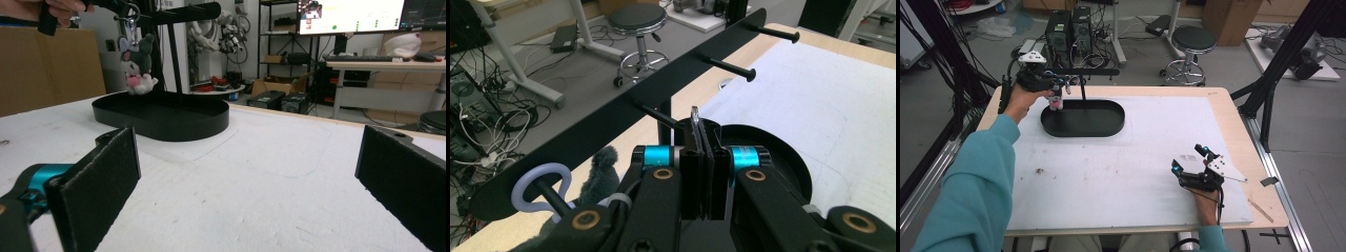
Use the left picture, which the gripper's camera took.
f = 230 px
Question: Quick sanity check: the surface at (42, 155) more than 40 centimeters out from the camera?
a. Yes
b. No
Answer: b

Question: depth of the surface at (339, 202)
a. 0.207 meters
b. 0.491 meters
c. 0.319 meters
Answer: a

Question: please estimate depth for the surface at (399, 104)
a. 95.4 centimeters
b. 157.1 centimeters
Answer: b

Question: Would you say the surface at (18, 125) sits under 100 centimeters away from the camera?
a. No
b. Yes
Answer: b

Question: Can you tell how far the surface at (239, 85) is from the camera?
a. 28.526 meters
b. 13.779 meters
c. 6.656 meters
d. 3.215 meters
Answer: d

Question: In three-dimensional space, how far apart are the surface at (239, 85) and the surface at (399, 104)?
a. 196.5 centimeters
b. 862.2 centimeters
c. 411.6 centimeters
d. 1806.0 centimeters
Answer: a

